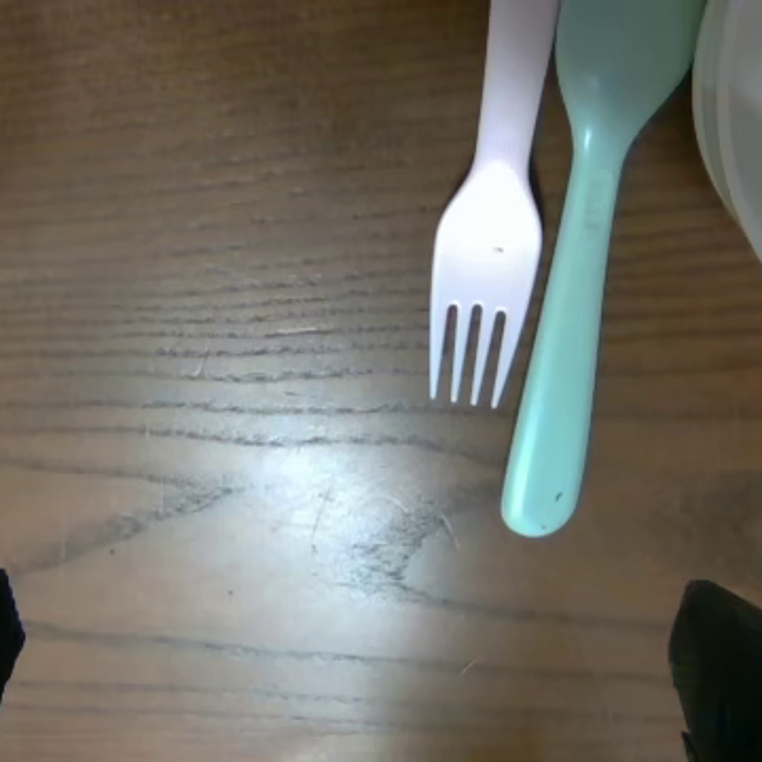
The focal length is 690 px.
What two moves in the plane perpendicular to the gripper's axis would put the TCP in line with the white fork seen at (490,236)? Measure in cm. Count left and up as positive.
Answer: [-3.7, 3.4]
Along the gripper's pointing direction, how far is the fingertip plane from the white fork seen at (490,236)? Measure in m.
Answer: 0.093
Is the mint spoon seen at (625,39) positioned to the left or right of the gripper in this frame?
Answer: right
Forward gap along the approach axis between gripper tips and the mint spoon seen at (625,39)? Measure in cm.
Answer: 9.8
